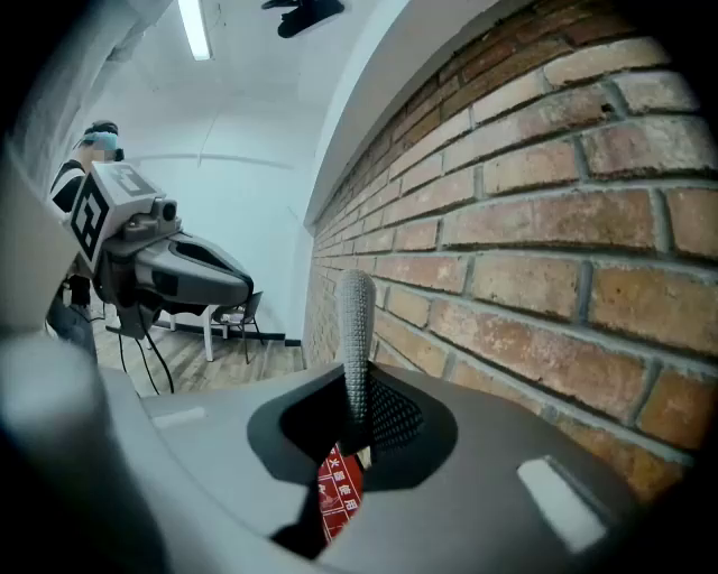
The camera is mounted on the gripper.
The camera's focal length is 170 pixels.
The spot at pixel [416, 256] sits 10.8 inches from the camera.
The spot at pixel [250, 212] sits 65.1 inches from the camera.
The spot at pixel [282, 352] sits 66.4 inches from the camera.
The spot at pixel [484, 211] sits 6.5 inches from the camera.
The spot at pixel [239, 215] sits 63.6 inches from the camera.
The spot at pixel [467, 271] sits 7.2 inches from the camera.
